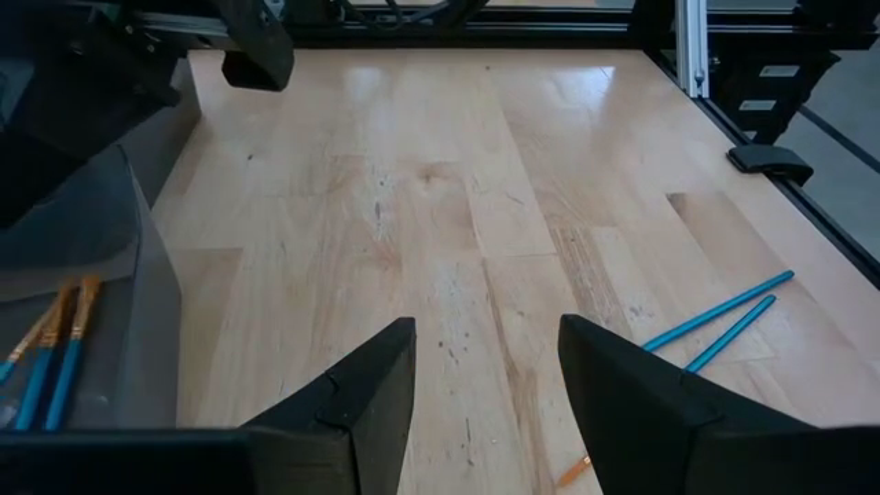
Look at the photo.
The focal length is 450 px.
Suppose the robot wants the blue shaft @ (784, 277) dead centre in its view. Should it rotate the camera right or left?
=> right
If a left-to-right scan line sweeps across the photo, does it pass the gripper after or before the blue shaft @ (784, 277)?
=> before
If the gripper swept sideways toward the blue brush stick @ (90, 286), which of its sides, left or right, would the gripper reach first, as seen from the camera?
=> right
